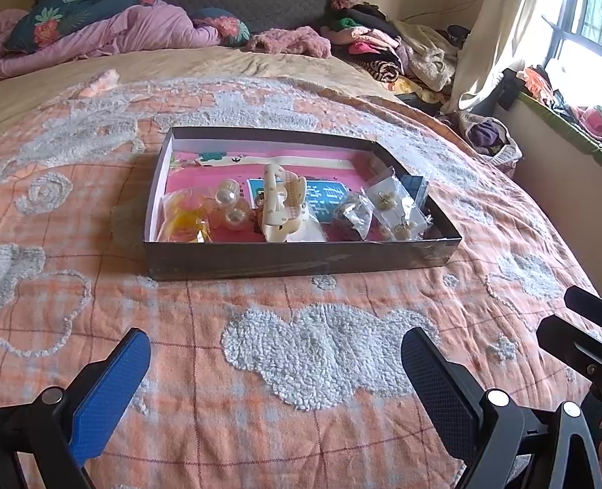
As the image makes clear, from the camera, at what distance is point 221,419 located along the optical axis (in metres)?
0.166

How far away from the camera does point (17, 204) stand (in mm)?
244

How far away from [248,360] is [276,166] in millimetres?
174

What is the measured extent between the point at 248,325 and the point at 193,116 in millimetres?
391

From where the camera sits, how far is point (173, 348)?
0.622ft

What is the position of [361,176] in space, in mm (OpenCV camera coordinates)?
(86, -96, 427)

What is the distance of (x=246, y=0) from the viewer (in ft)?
4.903

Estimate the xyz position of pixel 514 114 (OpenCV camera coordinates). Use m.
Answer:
(1.381, -0.822, 1.500)

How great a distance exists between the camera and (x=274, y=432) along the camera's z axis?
6.58 inches

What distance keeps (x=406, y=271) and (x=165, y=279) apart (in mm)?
226

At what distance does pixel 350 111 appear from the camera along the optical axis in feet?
2.280

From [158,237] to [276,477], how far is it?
209 millimetres

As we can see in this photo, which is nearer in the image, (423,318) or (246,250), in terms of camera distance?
(246,250)

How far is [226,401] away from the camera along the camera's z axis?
0.175 m

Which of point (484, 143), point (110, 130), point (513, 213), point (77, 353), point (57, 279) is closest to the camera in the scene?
point (77, 353)

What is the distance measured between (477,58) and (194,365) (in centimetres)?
201.9

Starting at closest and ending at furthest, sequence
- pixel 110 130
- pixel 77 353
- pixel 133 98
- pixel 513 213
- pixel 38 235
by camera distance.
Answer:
pixel 77 353 → pixel 38 235 → pixel 110 130 → pixel 513 213 → pixel 133 98

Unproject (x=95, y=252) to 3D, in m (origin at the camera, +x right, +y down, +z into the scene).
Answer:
(-0.178, 0.007, 0.226)

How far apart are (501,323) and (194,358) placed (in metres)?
0.292

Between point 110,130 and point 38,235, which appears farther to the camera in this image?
point 110,130

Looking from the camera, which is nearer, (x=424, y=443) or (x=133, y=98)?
(x=424, y=443)

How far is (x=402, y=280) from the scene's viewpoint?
291 millimetres

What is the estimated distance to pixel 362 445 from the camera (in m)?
0.172
